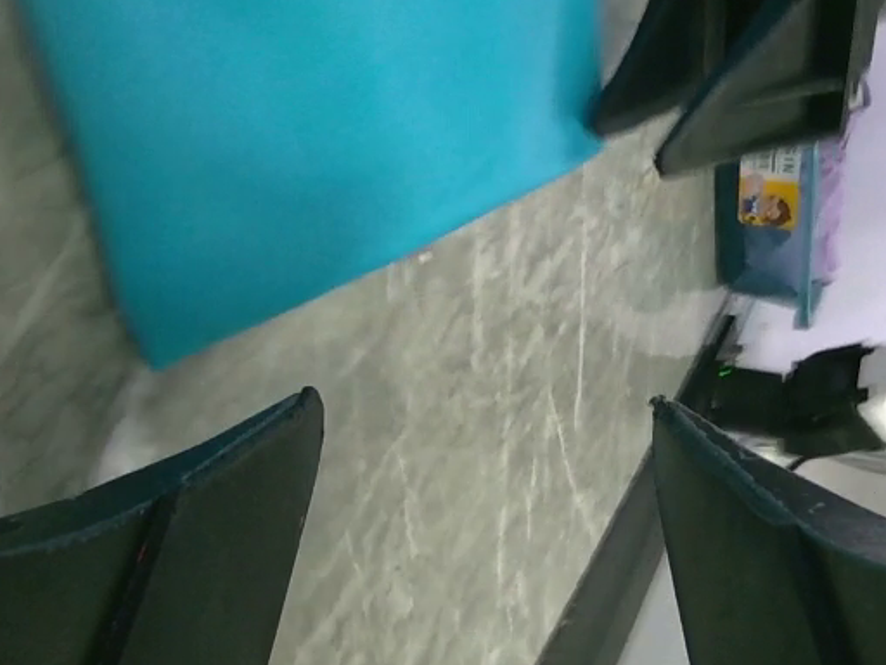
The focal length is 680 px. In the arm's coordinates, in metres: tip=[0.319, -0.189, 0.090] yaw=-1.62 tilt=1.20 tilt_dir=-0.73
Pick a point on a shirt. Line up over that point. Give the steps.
Shirt: pixel (307, 103)
Spot straight below the gripper: (265, 382)
Error right in the picture ≈ 0.008 m
Error up in the picture ≈ 0.077 m
Picture right, in the arm's axes = (cos(yaw), sin(yaw)) = (cos(-1.62), sin(-1.62)) = (-0.049, -0.999)
Picture up, in the arm's axes = (-sin(yaw), cos(yaw)) = (0.999, -0.049)
Move = error right × picture right + error up × picture up = 0.008 × (-0.049, -0.999) + 0.077 × (0.999, -0.049) = (0.077, -0.012) m
Goal = tip + move = (0.319, -0.189) + (0.077, -0.012) = (0.396, -0.201) m
Length of the move = √(0.077² + (-0.012)²) = 0.078 m
Lined up to begin with (within 0.02 m)? 0.078 ≥ 0.02, so no
